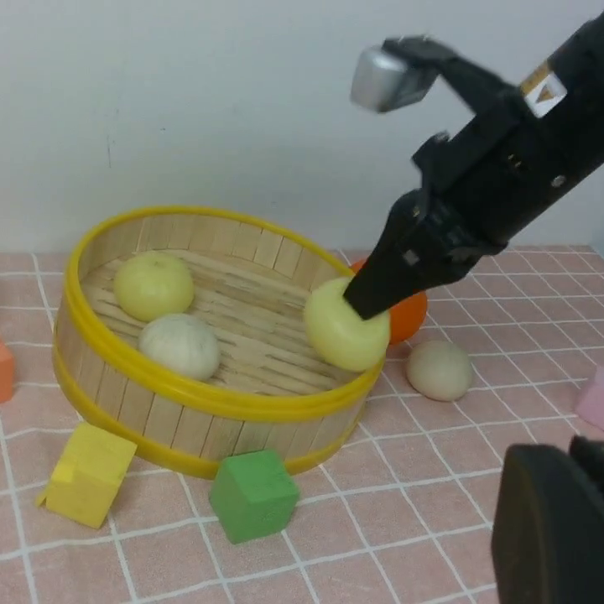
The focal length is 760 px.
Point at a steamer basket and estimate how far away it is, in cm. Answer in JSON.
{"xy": [278, 401], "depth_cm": 44.0}
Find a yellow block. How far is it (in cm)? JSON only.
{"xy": [80, 492], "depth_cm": 39.6}
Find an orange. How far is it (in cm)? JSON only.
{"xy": [408, 315], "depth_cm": 60.4}
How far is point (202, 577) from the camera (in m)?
0.40
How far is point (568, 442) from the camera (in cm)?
59.2
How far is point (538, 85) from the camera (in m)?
0.37
